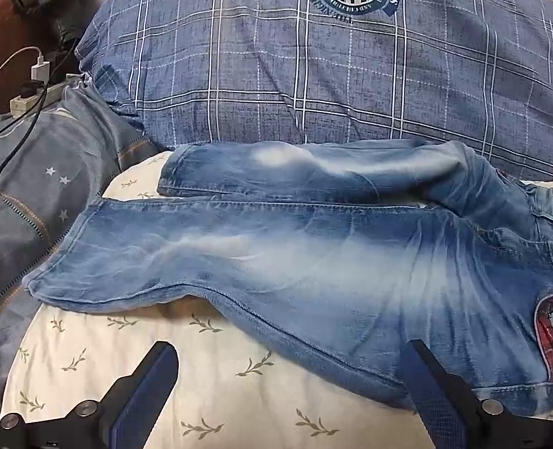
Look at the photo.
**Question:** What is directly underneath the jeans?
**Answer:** The cream leaf-print fabric

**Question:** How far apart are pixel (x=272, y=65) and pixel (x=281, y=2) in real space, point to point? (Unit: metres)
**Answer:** 0.122 m.

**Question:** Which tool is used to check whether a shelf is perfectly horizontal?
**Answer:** A spirit level

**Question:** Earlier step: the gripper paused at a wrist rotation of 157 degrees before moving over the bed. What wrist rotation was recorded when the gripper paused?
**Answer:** 157 degrees

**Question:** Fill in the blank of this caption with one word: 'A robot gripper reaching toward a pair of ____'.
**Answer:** Jeans

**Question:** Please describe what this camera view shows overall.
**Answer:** A pair of faded blue jeans lies sideways on a cream fabric printed with small leaf sprigs. Behind it is a blue plaid fabric, and on the left there is a greyish cloth with star shapes, along with some cables. Two dark gripper fingers reach in from the bottom edge.

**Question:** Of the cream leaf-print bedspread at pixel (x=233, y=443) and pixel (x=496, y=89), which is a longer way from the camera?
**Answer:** Pixel (x=496, y=89).

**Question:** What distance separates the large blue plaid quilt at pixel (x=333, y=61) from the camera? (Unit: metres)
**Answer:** 0.429 m.

